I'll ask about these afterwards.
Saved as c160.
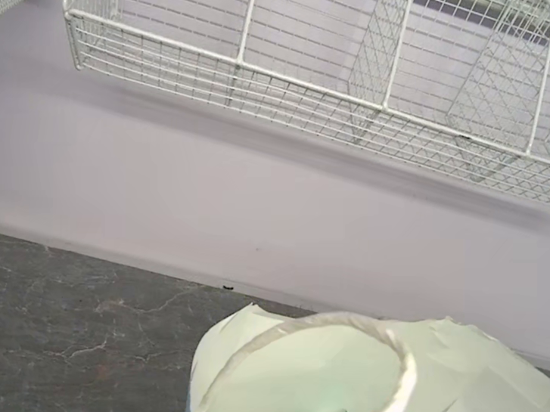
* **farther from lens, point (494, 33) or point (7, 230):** point (7, 230)
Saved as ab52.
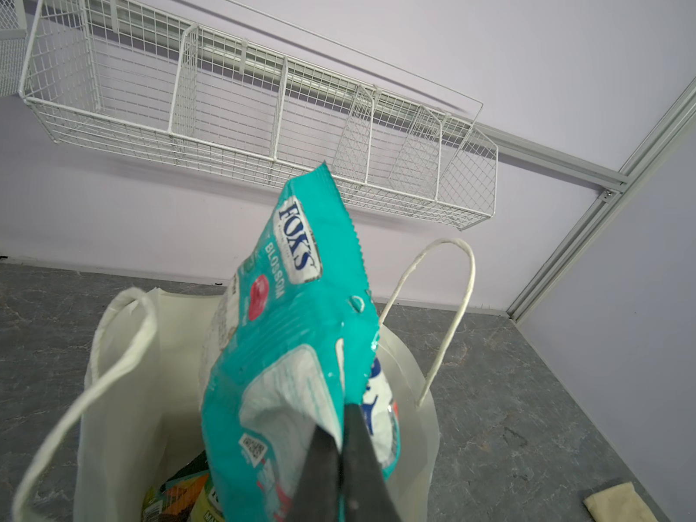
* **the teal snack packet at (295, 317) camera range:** 3.5 in
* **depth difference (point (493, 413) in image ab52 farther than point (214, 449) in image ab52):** 18.3 in
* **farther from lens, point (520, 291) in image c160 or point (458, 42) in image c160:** point (520, 291) in image c160
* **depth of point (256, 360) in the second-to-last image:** 10.7 in
